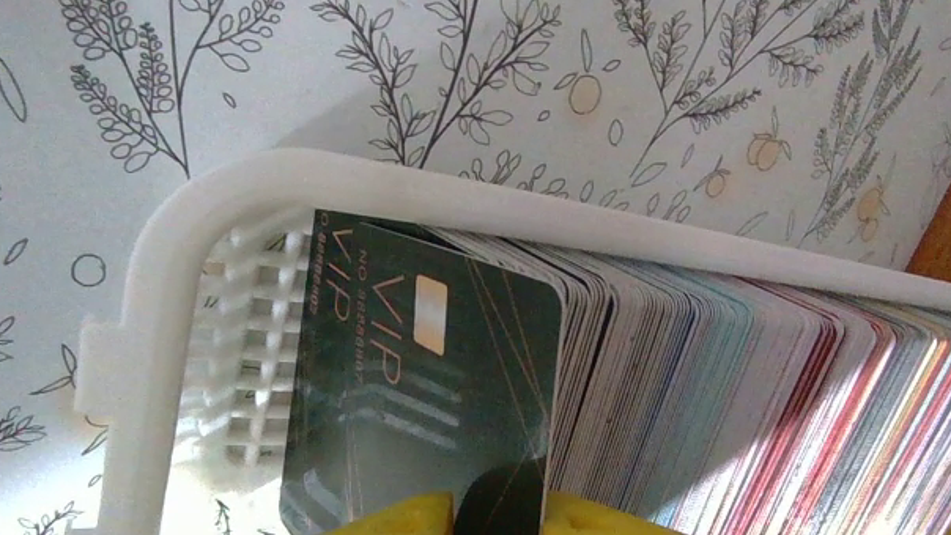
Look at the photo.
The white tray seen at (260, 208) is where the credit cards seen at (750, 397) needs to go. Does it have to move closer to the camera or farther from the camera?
closer

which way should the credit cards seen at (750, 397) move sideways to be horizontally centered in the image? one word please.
left

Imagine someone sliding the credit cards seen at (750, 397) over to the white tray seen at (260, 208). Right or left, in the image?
left

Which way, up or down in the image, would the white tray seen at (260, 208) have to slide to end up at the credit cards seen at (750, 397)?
down

